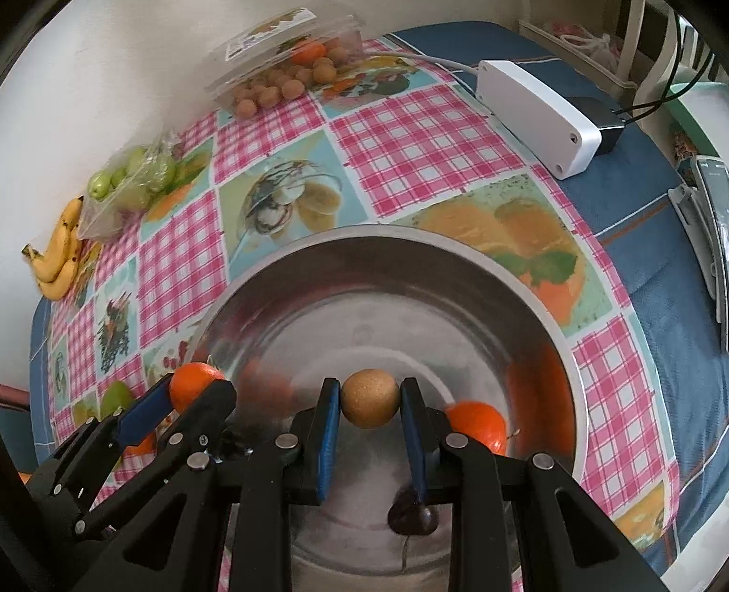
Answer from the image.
Query: Determine whether the small tan round fruit seen at column 371, row 397 is positioned at a distance of less than 20 centimetres from the camera. Yes or no?
Result: Yes
Query: Which is the more distant of the spot at column 269, row 116 and the spot at column 558, row 241?
Result: The spot at column 269, row 116, by depth.
Query: Between the spot at column 394, row 260 and the spot at column 175, row 177, which is at greater depth?
Result: The spot at column 175, row 177, it's more distant.
Query: Please tell me the depth of the dark plum-like fruit seen at column 413, row 517 as seen from the camera.
Result: 11.2 centimetres from the camera.
Query: Depth ordering question: the spot at column 442, row 211 in front of the spot at column 274, row 473 relative to the camera? Yes or no?
Result: No
Query: Say how far the dark plum-like fruit seen at column 413, row 517 is from the small tan round fruit seen at column 371, row 397.
Result: Roughly 7.4 centimetres in a straight line.
